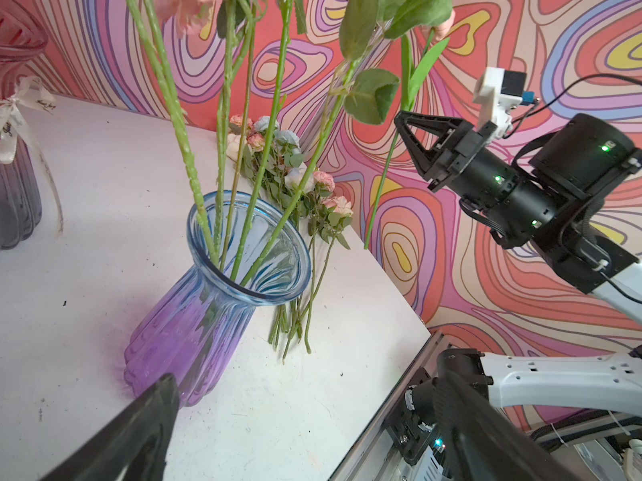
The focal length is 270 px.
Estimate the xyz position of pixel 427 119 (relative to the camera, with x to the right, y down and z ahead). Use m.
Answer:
(0.133, -0.143, 0.346)

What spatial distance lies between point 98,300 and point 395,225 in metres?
0.73

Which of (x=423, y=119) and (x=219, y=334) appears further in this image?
(x=423, y=119)

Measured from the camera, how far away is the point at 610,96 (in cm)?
55.5

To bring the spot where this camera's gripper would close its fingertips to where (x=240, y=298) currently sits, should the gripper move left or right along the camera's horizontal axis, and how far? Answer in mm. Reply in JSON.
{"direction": "left", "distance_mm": 45}

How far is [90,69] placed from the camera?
0.48 metres

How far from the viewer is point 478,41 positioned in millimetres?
671

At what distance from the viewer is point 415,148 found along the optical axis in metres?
0.34

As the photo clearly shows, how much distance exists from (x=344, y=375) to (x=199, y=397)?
26.0 centimetres

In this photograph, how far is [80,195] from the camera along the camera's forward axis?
14.42 inches

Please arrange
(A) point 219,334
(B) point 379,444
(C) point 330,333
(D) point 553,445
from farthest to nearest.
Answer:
(D) point 553,445, (C) point 330,333, (B) point 379,444, (A) point 219,334

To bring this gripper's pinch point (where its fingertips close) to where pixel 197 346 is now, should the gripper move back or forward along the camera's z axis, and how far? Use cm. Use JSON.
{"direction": "forward", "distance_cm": 13.1}

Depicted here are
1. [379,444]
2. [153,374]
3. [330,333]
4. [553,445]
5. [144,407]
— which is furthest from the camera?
[553,445]

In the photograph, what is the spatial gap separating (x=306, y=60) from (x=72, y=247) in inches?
27.99

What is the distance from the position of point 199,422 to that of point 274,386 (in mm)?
107

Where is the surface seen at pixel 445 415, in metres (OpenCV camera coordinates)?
(0.039, 0.051, 0.087)

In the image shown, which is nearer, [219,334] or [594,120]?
[219,334]

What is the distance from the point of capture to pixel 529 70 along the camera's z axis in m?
0.62

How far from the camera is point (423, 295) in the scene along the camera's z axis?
0.80 metres

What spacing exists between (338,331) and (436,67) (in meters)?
0.69

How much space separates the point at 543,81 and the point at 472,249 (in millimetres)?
376

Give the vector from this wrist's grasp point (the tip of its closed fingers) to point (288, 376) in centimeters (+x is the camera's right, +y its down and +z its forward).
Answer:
(-4.3, 13.8, 30.5)

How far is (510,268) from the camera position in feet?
2.22

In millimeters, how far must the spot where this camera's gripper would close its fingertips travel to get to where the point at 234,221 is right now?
162

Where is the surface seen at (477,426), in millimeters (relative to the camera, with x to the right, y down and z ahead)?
(39, 44, 71)

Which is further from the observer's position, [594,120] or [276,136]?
[276,136]

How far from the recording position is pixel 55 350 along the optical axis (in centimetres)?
25.5
